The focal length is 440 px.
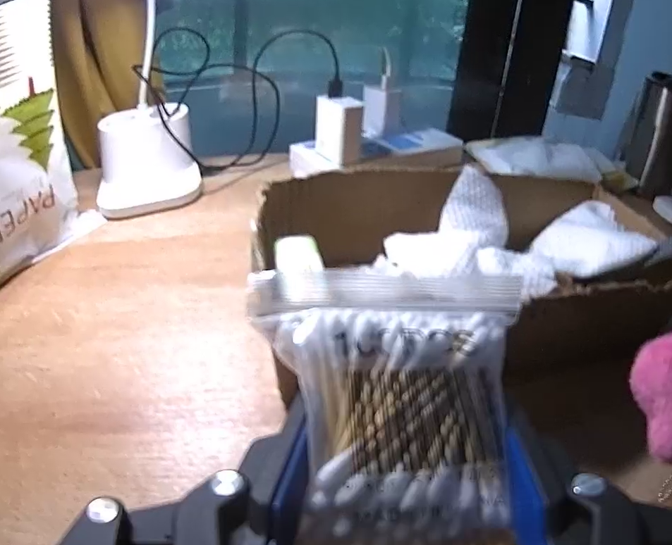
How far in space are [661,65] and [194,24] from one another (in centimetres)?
250.7

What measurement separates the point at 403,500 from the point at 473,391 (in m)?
0.035

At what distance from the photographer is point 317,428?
0.098 m

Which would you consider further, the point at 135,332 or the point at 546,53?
the point at 546,53

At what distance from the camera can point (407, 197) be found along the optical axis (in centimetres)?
28.6

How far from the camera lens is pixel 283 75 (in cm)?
53.1

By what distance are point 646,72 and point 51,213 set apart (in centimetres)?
265.1

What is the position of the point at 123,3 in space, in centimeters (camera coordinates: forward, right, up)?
(31.9, -21.3, 25.6)

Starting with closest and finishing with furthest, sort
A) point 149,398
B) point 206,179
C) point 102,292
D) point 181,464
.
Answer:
point 181,464 < point 149,398 < point 102,292 < point 206,179

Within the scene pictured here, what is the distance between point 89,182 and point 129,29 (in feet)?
0.554

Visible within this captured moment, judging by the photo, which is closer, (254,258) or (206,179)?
(254,258)

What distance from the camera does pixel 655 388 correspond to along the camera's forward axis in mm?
130

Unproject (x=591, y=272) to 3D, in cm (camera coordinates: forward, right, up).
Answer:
(23.8, 15.9, 0.1)

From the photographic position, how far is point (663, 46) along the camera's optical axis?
1.648 metres

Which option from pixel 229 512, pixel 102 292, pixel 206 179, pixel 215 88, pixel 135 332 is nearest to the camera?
pixel 229 512

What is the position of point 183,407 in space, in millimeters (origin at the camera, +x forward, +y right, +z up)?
(207, -81, -68)

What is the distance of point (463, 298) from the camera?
0.400 feet

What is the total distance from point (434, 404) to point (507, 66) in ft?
1.920

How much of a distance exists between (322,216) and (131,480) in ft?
0.641

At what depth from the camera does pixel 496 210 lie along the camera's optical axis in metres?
0.280

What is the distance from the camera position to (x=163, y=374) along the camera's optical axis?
22.3 centimetres

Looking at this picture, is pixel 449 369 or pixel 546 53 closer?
pixel 449 369

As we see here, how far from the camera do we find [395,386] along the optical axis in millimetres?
102
